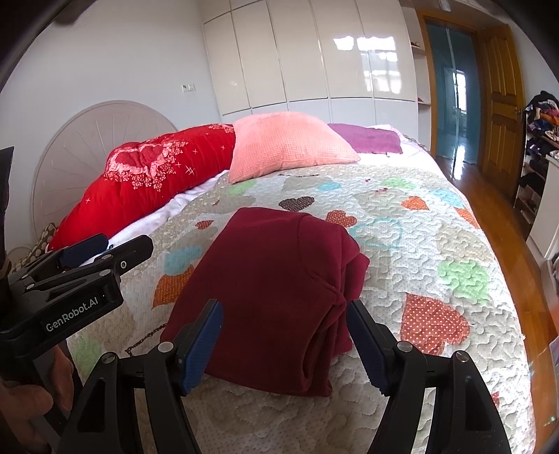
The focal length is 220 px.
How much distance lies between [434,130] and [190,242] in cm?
295.2

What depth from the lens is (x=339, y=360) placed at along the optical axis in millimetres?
184

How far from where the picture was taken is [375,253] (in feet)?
0.99

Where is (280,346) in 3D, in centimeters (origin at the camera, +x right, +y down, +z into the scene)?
(0.1, 8.5, 16.5)

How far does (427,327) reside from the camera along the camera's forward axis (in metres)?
0.18

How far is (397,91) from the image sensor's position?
1442 mm

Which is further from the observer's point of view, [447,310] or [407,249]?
[407,249]

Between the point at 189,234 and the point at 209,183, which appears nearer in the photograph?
the point at 189,234

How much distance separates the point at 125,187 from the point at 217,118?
1.98 m

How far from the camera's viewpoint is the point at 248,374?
0.521ft

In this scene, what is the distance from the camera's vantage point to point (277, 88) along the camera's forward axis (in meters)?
1.70

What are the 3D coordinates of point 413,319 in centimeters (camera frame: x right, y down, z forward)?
(14.9, 8.4, 19.7)

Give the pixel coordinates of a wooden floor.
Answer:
(489, 195)

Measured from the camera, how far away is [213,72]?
165.1 centimetres

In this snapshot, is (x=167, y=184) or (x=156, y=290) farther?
(x=167, y=184)

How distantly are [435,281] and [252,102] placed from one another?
2.28 meters

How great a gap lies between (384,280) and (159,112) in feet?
6.50

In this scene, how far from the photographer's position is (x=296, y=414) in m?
0.15
